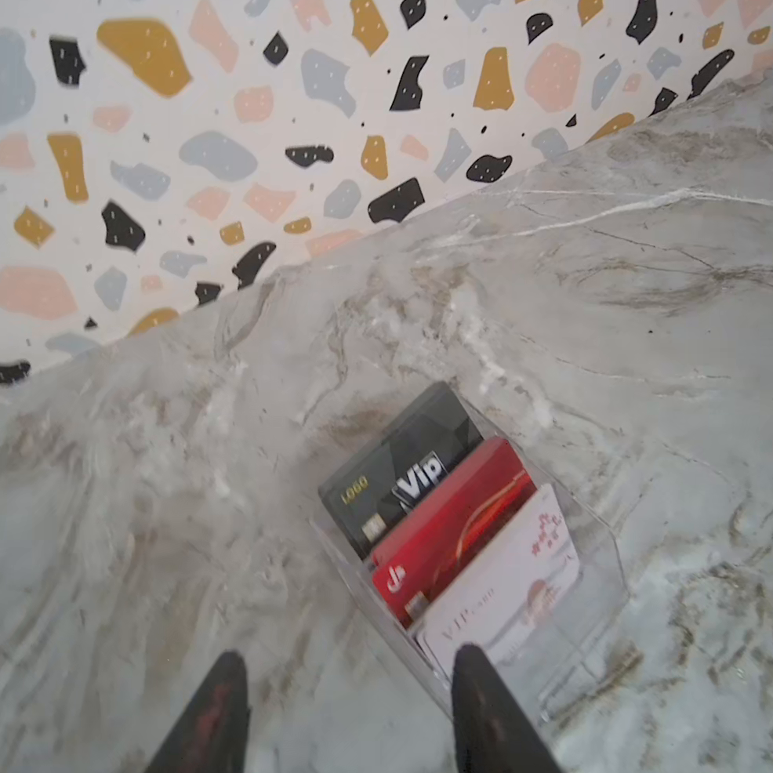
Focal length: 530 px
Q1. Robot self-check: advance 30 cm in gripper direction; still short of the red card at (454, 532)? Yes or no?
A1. No

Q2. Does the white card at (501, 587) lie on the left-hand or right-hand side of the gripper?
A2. Right

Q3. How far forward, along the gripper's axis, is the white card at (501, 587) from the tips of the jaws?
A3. 11.4 cm

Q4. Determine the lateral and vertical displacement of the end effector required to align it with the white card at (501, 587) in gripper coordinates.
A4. Right by 7.1 cm, then down by 9.7 cm

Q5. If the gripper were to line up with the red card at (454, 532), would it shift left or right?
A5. Right

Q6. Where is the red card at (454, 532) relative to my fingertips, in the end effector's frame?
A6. Right by 5.3 cm, then down by 8.4 cm, then forward by 13.3 cm

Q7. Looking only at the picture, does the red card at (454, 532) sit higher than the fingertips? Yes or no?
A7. Yes

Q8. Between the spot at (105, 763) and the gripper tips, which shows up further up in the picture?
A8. The gripper tips

